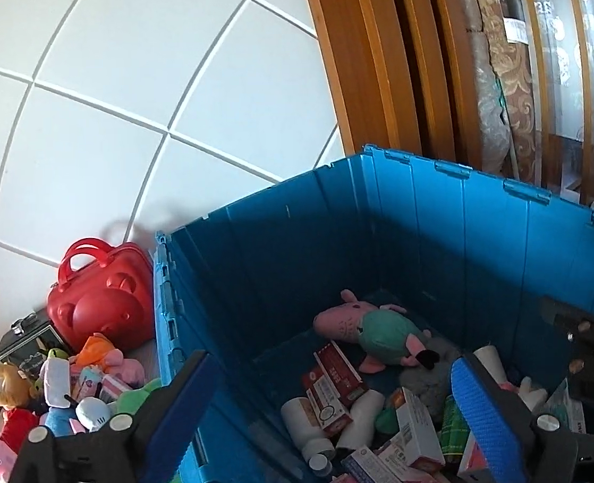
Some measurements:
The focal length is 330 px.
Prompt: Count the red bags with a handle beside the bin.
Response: One.

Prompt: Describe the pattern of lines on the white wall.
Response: The wall has a grid of lines that divides it into large tiles.

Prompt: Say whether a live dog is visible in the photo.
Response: No, there isn't one.

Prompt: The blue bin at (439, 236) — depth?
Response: 45.5 cm

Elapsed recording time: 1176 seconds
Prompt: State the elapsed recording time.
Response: The elapsed recording time is 1176 seconds.

